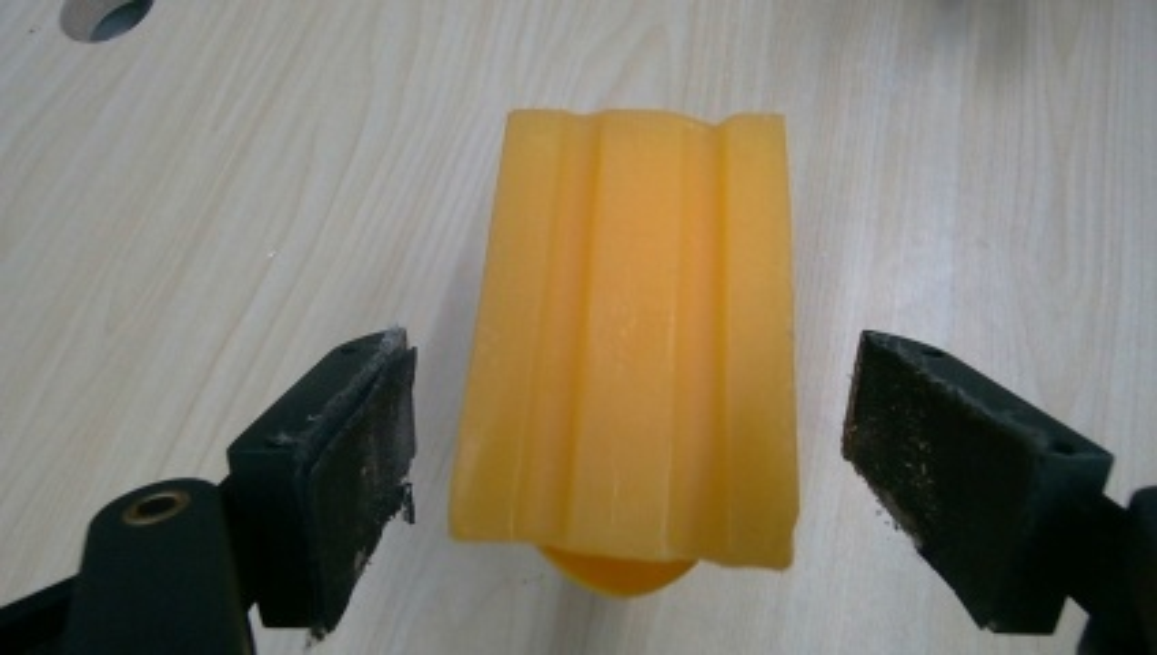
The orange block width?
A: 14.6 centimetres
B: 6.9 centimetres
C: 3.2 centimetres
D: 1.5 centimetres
B
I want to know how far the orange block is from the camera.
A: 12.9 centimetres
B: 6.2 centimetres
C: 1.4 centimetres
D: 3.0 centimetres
A
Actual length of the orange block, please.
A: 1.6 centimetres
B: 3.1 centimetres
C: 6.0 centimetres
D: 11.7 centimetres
D
